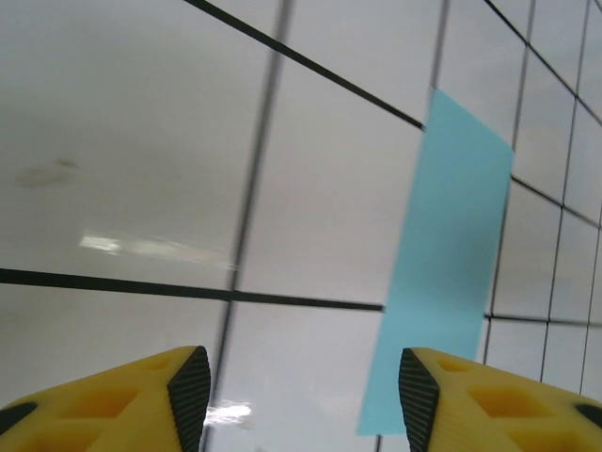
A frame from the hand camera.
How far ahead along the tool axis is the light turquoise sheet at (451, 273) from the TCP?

About 4.8 inches

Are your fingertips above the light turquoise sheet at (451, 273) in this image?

No

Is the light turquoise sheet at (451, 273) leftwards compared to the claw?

No

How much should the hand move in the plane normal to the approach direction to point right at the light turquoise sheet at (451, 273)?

Right 3.6 inches, down 2.1 inches

